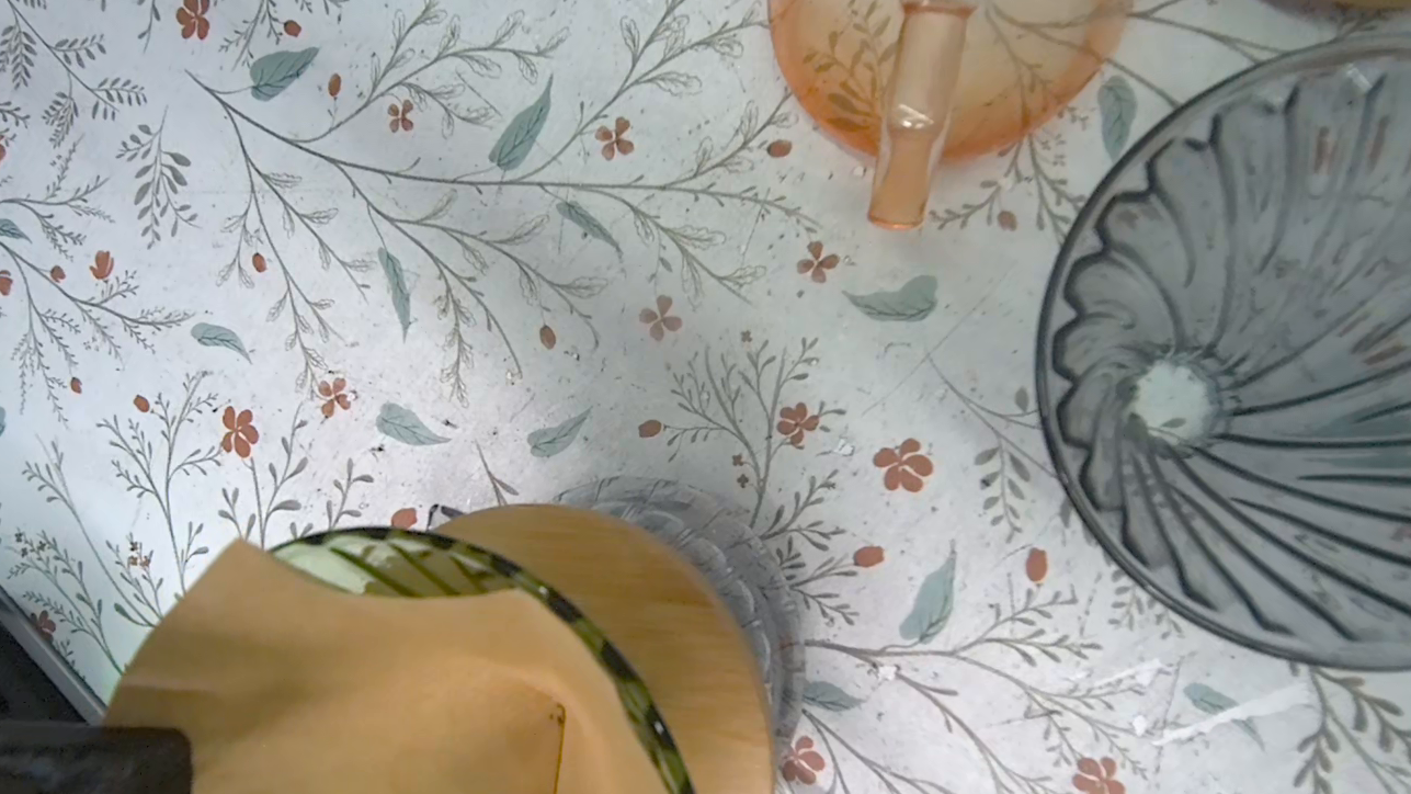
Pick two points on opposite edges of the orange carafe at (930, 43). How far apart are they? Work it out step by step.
Physical span: about 10.0 cm
Edge pixels: (773, 43), (1115, 43)
Span in the image = 1115 - 773 = 342 px
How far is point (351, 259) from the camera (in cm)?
28.8
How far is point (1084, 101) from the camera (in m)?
0.225
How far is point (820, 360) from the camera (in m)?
0.243
